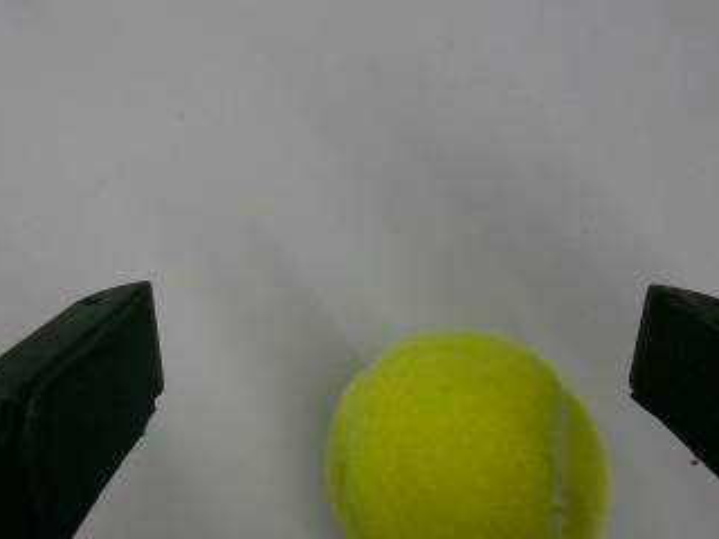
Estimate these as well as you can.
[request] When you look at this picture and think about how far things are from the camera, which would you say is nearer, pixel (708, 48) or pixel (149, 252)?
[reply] pixel (149, 252)
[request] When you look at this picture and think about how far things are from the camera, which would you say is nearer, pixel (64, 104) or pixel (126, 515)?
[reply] pixel (126, 515)
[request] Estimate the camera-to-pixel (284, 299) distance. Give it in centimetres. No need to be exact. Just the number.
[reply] 16
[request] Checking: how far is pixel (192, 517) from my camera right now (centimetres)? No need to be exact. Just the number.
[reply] 15
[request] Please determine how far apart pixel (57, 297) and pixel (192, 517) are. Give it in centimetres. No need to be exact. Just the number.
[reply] 8
